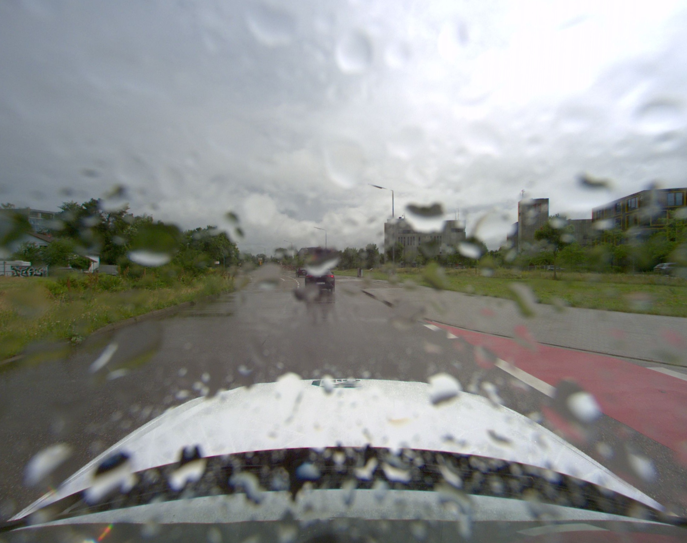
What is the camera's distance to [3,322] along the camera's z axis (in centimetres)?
623

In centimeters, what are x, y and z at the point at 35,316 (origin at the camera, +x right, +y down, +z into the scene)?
(-748, 107, 693)

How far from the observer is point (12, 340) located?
5.34 m

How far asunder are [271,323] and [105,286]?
35.9 feet

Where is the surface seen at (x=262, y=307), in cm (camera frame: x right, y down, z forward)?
(-312, 134, 1118)

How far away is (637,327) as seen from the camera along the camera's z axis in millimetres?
6845

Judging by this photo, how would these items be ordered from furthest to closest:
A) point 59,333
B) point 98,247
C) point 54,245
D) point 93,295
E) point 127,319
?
point 98,247, point 54,245, point 93,295, point 127,319, point 59,333

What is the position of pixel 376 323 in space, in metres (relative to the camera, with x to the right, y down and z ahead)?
(0.85, 1.32, 7.84)

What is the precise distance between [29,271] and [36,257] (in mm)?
14327

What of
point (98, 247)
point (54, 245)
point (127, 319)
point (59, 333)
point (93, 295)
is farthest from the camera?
point (98, 247)

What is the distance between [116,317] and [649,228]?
274 feet

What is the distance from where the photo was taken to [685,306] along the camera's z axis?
384 inches

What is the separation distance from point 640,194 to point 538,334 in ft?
259

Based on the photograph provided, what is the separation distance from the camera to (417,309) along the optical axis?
10.1 metres

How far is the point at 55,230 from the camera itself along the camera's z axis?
75956mm

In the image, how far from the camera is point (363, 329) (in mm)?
7160

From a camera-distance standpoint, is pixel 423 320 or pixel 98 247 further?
pixel 98 247

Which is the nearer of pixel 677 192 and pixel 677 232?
pixel 677 232

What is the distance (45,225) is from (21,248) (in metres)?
40.0

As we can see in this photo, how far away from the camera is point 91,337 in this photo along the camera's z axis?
6.80 meters

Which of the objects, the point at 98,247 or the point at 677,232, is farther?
the point at 98,247

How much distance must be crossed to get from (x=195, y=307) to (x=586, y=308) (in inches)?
587

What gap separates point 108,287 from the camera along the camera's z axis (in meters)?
13.7
